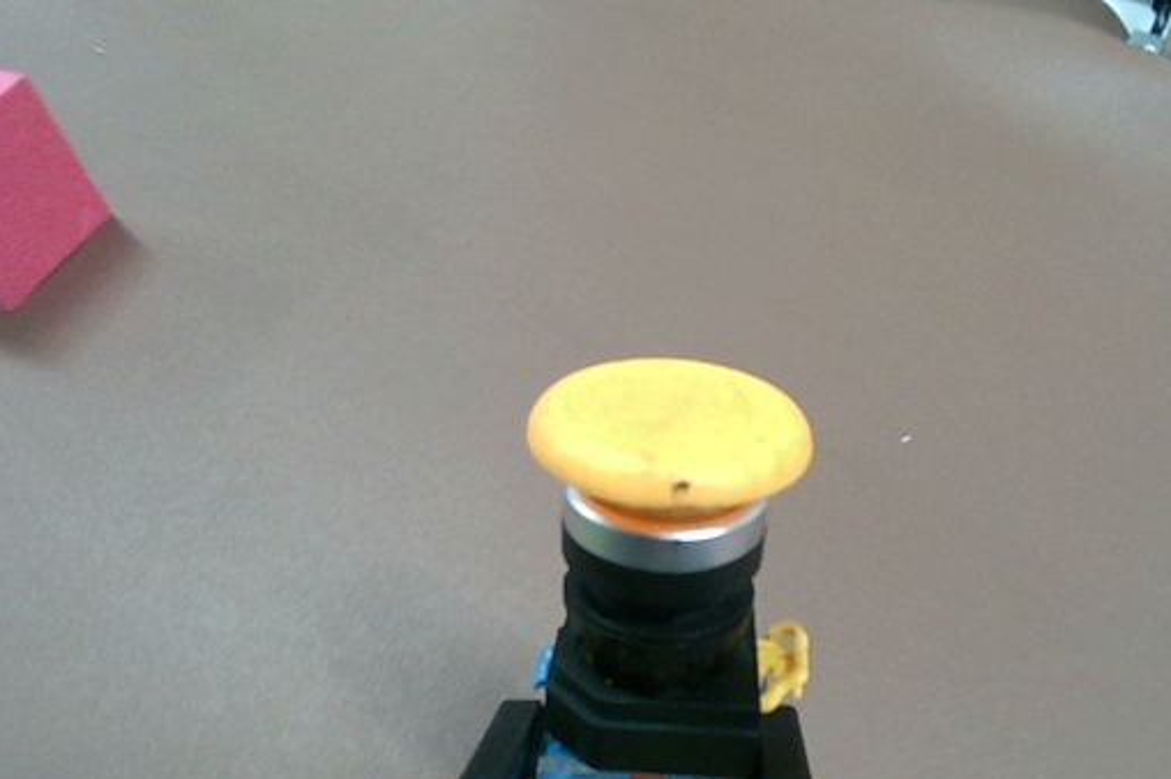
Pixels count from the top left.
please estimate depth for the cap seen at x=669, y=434 Estimated at 113 millimeters.
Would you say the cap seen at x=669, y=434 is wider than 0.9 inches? yes
